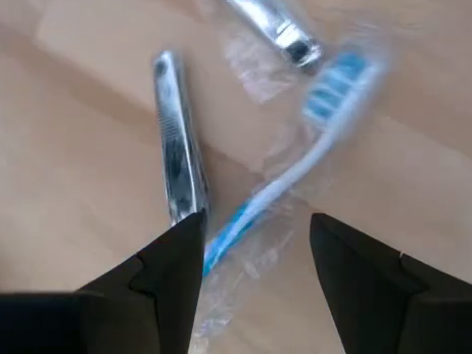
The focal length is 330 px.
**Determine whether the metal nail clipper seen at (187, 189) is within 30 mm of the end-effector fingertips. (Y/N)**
N

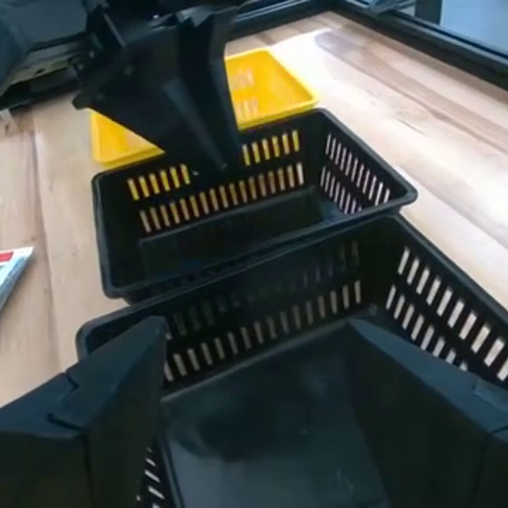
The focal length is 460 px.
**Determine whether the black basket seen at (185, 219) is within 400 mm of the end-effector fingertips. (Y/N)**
Y

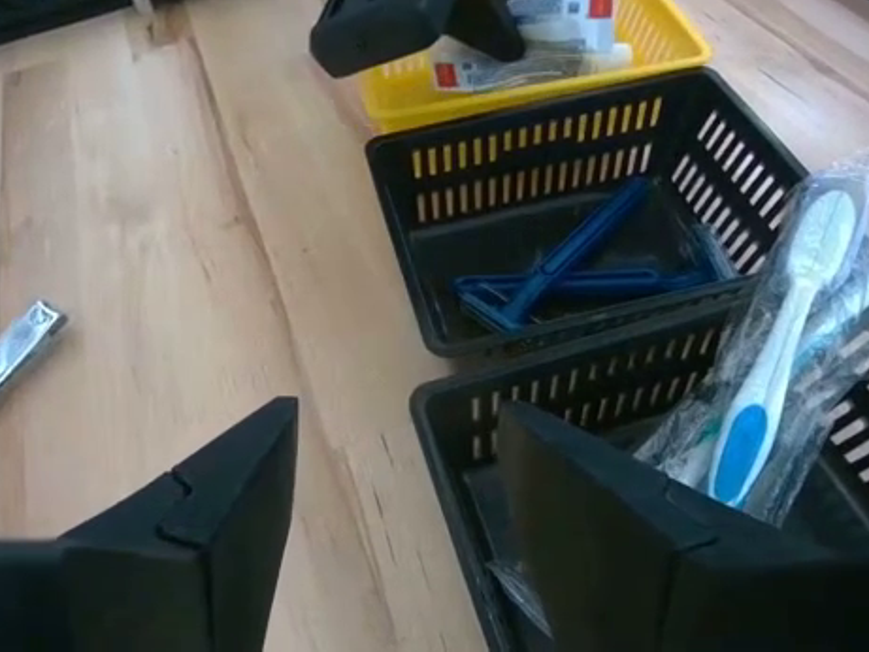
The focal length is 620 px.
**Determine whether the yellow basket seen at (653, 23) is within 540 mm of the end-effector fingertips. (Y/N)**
Y

